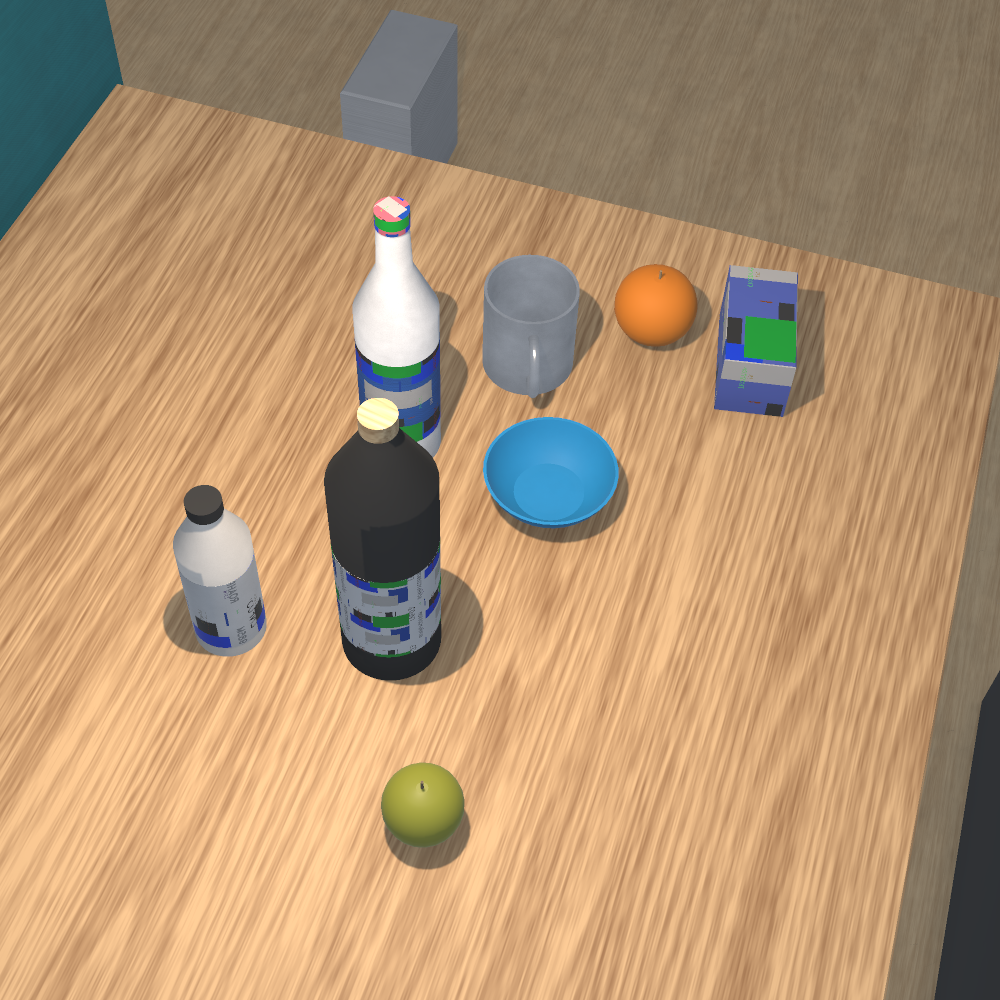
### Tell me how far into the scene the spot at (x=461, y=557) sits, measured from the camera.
The spot at (x=461, y=557) appears at a camera distance of 1.41 meters.

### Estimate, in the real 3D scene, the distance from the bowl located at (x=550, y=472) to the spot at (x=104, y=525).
A straight line from the bowl located at (x=550, y=472) to the spot at (x=104, y=525) would be 0.42 meters long.

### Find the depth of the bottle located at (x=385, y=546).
The camera depth at the bottle located at (x=385, y=546) is 1.17 meters.

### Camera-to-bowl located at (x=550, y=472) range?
From the lens, the bowl located at (x=550, y=472) is about 1.46 meters away.

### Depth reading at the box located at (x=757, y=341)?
The distance from the camera to the box located at (x=757, y=341) comes out to 1.48 meters.

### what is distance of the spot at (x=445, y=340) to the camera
The spot at (x=445, y=340) is at a depth of 1.57 meters.

